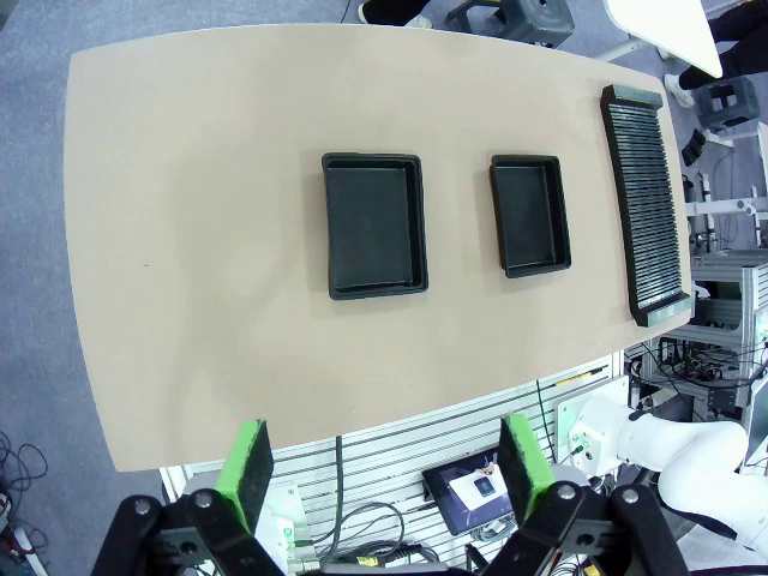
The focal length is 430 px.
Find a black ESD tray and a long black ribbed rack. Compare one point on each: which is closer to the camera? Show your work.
Black ESD tray: at (377, 255), depth ≈ 59.3 cm
Long black ribbed rack: at (652, 245), depth ≈ 76.2 cm
Depths: 59.3 < 76.2
Closer: black ESD tray
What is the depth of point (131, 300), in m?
0.488
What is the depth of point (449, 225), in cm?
62.8
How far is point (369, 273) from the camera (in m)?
0.591
